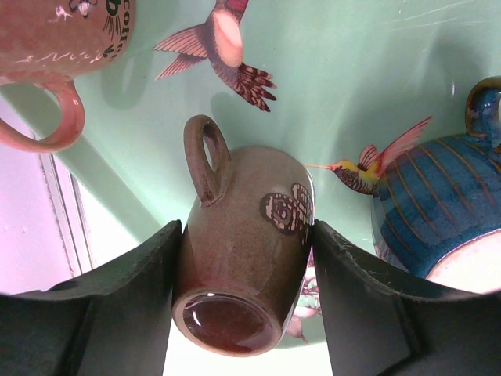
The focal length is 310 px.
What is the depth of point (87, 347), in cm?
6.1
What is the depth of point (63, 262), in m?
0.275
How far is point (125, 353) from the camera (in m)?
0.076
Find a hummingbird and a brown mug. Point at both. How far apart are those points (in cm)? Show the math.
Hummingbird: pixel (214, 39), depth: about 14.1 cm
Brown mug: pixel (246, 247), depth: about 11.6 cm
Gap across the image: about 9.3 cm
Depth gap = 14.1 - 11.6 = 2.5 cm
Distance = sqrt(gap across the image^2 + depth gap^2) = sqrt(9.3^2 + 2.5^2) = 9.6 cm
